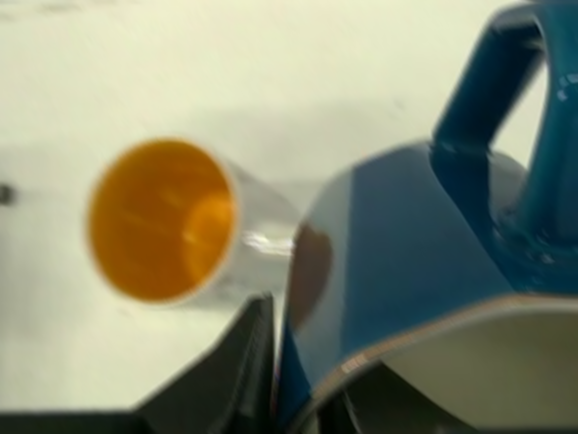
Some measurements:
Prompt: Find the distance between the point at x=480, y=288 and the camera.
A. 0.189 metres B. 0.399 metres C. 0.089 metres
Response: C. 0.089 metres

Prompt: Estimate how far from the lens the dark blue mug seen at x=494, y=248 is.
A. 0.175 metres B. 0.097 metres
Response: B. 0.097 metres

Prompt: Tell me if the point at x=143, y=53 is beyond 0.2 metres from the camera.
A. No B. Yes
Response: B. Yes

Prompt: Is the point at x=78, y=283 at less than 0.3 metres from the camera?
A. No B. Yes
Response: A. No

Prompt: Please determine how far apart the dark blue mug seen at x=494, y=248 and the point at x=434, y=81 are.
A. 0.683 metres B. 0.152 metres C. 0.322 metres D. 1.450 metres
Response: C. 0.322 metres

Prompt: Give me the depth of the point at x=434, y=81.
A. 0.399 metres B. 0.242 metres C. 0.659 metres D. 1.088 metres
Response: A. 0.399 metres

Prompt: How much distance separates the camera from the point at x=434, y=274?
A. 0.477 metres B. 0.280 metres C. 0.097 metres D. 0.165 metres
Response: C. 0.097 metres

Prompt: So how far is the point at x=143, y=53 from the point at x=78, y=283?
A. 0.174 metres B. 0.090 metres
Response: A. 0.174 metres

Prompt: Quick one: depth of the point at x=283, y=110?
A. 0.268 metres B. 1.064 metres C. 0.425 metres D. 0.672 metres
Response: C. 0.425 metres

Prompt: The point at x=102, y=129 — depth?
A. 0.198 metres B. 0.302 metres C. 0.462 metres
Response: C. 0.462 metres

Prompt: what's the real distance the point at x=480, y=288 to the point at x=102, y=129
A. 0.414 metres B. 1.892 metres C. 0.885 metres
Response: A. 0.414 metres

